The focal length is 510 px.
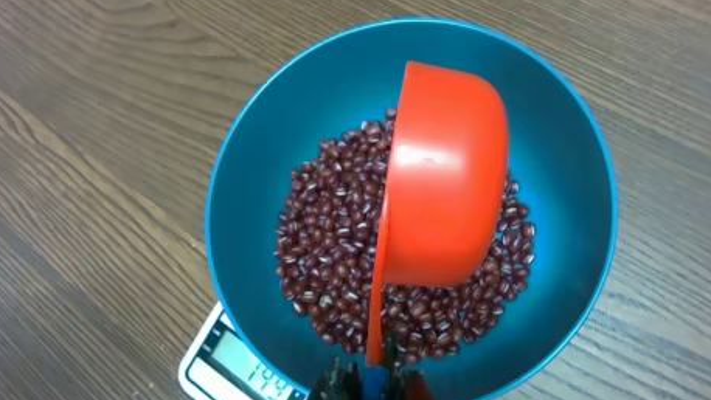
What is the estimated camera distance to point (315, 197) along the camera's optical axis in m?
0.26

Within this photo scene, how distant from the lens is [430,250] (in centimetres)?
13.2

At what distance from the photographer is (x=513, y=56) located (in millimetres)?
214

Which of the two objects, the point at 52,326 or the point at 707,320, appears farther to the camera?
the point at 52,326

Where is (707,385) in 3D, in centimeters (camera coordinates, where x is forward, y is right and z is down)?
(24.5, 18.2, 9.6)

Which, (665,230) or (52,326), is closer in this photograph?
(665,230)

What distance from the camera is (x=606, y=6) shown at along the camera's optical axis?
12.68 inches

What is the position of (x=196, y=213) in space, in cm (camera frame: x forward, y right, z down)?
(33.9, -10.4, 0.9)

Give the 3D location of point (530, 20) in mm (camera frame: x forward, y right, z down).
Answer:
(331, 117, -120)

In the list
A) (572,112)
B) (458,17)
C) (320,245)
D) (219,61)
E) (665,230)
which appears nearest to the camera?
(572,112)

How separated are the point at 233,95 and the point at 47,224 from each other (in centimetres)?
15.7

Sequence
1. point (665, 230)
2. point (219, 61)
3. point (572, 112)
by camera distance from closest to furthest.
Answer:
point (572, 112) → point (665, 230) → point (219, 61)

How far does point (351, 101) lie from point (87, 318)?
8.80 inches

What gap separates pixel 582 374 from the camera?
0.852ft

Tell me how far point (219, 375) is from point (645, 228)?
0.26m

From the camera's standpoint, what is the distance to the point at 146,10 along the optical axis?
40.3 cm

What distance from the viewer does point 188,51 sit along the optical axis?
15.03 inches

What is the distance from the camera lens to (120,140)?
0.37m

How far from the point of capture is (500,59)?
0.724 feet

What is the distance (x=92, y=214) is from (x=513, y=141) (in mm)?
283

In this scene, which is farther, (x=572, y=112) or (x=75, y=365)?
(x=75, y=365)

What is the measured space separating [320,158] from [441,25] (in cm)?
9.4

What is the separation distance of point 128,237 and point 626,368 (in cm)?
31.5
